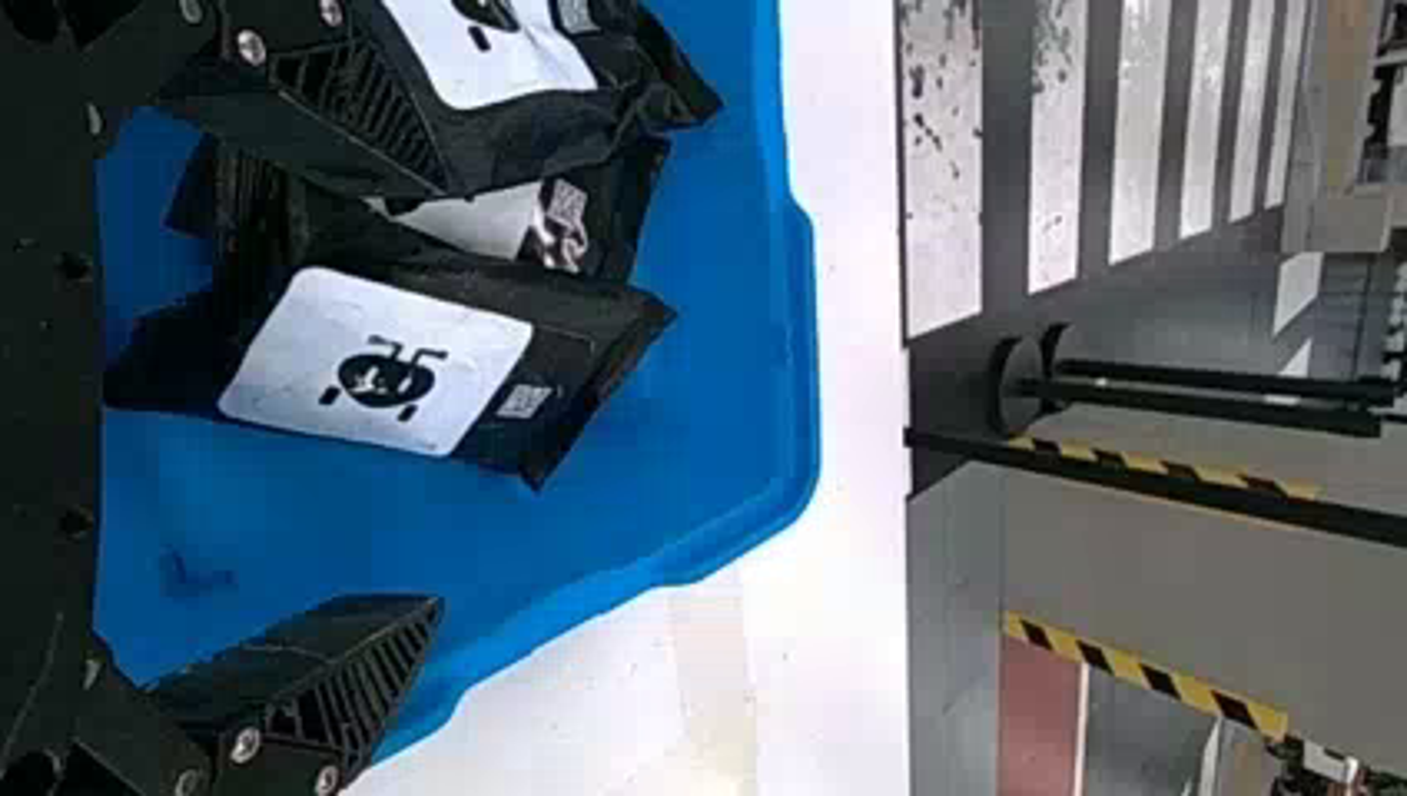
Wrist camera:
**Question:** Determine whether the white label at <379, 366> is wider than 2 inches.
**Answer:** Yes.

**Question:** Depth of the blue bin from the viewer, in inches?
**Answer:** 8.3 inches.

